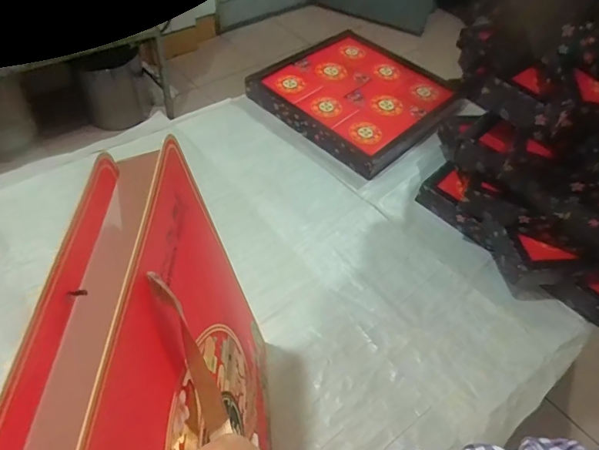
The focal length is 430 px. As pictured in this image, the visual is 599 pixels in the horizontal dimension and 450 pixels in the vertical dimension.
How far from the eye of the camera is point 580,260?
785 millimetres

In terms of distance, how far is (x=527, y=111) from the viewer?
67.0 centimetres

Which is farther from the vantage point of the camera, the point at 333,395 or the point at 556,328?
the point at 556,328

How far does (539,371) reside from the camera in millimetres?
746

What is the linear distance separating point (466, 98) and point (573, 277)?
51.6cm

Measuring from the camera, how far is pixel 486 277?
829 mm

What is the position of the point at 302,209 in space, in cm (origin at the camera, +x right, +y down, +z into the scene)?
(0.6, -3.1, 89.6)

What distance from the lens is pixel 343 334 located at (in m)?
0.74

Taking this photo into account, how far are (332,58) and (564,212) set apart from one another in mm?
726

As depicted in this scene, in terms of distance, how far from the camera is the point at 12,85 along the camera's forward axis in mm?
1557

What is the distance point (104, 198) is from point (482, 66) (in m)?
1.02

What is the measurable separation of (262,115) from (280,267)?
442 millimetres

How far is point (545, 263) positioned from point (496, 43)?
0.53m

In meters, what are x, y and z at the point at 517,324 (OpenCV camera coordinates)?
(0.390, 0.179, 0.771)

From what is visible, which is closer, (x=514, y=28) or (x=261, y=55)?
(x=514, y=28)

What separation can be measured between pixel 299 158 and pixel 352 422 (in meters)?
0.56

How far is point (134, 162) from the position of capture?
395 millimetres

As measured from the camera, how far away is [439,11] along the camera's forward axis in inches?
79.02

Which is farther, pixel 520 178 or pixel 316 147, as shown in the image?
pixel 316 147

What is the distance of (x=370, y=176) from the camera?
967 millimetres

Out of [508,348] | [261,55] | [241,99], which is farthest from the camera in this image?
[261,55]

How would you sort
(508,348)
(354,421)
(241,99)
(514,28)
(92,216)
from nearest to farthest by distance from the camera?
(92,216) → (354,421) → (508,348) → (514,28) → (241,99)

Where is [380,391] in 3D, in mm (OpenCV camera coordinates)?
(132, 269, 698)
